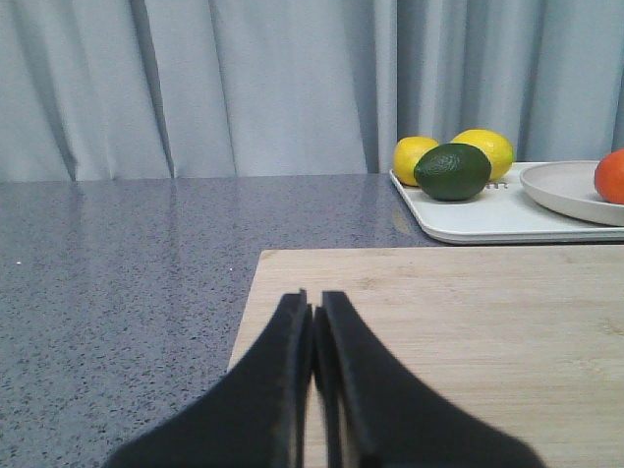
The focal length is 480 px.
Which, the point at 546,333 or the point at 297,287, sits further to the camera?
the point at 297,287

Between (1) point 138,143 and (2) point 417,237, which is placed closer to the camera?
(2) point 417,237

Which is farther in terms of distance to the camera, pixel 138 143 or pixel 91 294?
pixel 138 143

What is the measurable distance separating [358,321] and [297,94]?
0.592 meters

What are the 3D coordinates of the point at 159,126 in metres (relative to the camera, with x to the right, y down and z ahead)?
(-0.213, -0.151, 0.672)

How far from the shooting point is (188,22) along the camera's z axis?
0.605m

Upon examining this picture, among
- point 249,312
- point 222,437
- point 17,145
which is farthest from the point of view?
point 17,145

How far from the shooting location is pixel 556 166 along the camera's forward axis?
1.966 ft

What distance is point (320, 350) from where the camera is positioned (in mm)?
110

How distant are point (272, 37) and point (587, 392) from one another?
0.550 m

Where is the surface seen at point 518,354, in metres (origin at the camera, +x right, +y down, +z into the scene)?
(0.108, 0.063, 0.257)

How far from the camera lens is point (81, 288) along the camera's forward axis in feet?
1.241

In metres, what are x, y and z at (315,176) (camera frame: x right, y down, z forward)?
(0.006, -0.083, 0.690)

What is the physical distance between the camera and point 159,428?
0.066 meters

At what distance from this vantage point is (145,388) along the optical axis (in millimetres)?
262

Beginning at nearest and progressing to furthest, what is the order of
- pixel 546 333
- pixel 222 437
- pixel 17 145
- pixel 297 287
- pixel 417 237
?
1. pixel 222 437
2. pixel 546 333
3. pixel 297 287
4. pixel 417 237
5. pixel 17 145

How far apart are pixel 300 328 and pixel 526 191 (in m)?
0.486

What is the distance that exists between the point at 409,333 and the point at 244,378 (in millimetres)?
211

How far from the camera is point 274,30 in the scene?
62.4 cm

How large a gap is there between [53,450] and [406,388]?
211mm

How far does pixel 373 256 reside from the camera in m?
0.377

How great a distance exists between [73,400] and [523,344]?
0.239m

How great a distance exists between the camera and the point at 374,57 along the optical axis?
0.658 metres
